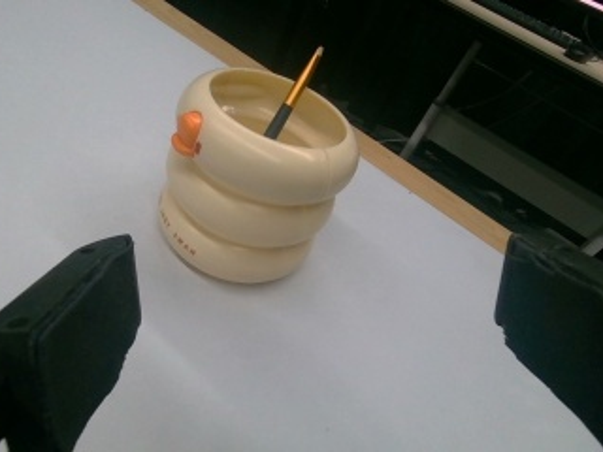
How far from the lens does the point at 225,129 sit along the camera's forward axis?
18.9cm

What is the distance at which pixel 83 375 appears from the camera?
0.069 meters

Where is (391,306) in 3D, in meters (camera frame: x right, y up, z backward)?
(0.063, -0.056, -0.292)

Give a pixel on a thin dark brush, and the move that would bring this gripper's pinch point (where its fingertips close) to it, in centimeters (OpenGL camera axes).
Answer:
(294, 93), offset (-0.7, 8.8, -13.2)

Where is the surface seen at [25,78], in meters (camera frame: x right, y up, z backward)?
(-0.218, 0.117, -0.309)

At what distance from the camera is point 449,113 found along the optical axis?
1680 mm

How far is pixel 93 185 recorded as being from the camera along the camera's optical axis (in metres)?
0.260

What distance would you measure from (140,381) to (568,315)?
17.6 cm

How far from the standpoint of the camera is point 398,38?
1907 millimetres

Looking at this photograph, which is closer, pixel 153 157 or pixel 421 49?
pixel 153 157

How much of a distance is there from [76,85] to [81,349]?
32.9 centimetres

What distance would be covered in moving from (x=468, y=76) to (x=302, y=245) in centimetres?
164.3

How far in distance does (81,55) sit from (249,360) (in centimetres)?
32.1

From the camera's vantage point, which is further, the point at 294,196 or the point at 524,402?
the point at 524,402

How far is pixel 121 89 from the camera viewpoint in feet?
1.146

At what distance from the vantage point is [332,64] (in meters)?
2.082

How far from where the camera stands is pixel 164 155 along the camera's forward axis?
1.016 ft

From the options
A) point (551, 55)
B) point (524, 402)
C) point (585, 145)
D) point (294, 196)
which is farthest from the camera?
point (585, 145)

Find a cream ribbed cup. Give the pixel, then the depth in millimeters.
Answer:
(259, 177), 193 millimeters
